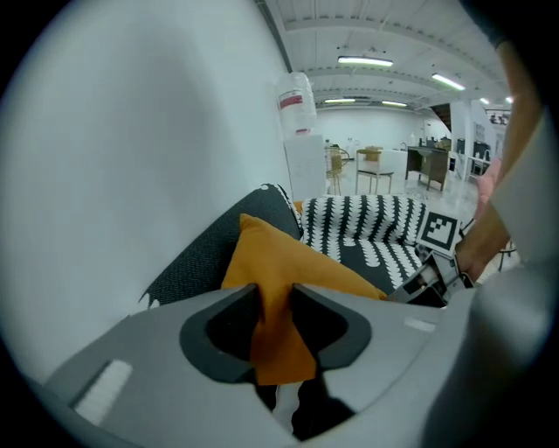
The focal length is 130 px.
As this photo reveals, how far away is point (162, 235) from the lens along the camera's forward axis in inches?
5.77

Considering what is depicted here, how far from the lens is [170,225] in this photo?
16.0 cm

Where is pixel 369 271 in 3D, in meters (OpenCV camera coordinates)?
(0.293, 0.154, 0.351)

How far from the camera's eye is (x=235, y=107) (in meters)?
0.32

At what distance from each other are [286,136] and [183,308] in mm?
1134

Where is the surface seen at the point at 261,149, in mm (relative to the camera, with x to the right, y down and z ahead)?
(-63, -303, 501)

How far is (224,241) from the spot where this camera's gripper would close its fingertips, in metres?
0.14

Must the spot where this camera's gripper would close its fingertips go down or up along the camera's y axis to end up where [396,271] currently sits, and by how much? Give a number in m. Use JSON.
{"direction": "down", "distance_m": 0.106}

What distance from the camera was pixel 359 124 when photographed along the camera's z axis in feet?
16.21

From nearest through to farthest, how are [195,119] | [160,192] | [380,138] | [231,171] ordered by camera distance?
[160,192] < [195,119] < [231,171] < [380,138]

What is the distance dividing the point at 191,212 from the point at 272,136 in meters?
0.65

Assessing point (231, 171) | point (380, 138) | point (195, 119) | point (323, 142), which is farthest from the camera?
point (380, 138)

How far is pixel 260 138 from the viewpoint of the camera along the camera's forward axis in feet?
1.64

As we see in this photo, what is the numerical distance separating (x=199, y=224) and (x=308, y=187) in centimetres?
96.4

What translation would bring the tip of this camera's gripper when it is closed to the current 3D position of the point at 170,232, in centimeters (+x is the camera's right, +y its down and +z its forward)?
(-15.9, -4.0, 4.9)

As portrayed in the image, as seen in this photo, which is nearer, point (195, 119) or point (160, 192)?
point (160, 192)

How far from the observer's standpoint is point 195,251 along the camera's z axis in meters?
0.17

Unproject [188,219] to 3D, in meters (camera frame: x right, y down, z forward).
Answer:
(-0.143, -0.006, 0.190)

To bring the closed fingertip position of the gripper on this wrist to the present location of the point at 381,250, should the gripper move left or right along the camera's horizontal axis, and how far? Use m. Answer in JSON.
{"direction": "right", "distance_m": 0.382}

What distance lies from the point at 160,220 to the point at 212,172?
0.474 feet

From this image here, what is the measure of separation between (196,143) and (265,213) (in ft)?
0.70

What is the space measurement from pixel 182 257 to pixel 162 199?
85 millimetres

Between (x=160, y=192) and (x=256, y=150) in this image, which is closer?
(x=160, y=192)

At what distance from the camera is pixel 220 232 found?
21.6 centimetres

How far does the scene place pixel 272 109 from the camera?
0.70 meters

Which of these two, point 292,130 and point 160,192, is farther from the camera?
point 292,130

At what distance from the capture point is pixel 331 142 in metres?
5.87
